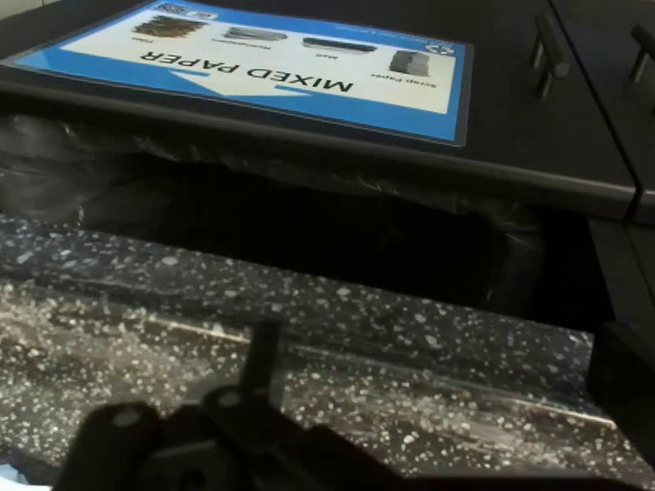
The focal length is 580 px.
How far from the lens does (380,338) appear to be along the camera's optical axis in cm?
16.9

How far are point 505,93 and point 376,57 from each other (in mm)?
104

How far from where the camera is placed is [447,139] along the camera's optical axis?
0.331 meters

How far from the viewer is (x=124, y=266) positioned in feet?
0.608

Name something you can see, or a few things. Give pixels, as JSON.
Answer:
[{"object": "see-through bag", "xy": [32, 169]}]

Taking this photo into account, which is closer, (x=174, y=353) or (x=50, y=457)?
(x=174, y=353)

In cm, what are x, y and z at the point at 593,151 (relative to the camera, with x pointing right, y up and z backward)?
(15.2, 5.3, -33.0)

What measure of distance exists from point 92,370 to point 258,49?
308 mm

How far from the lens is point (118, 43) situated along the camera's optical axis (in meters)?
0.418

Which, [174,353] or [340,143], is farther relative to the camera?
[340,143]

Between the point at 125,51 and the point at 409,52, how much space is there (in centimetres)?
21.6

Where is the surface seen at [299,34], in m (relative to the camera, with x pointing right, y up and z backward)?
(-0.023, 0.175, -0.483)

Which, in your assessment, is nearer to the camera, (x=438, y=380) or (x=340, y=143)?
(x=438, y=380)

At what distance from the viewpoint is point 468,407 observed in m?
0.159

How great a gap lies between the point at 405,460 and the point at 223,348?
0.216 feet

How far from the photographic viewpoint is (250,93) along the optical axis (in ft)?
1.179

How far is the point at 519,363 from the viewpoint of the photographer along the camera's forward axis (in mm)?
165

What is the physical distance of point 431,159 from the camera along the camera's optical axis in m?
0.314
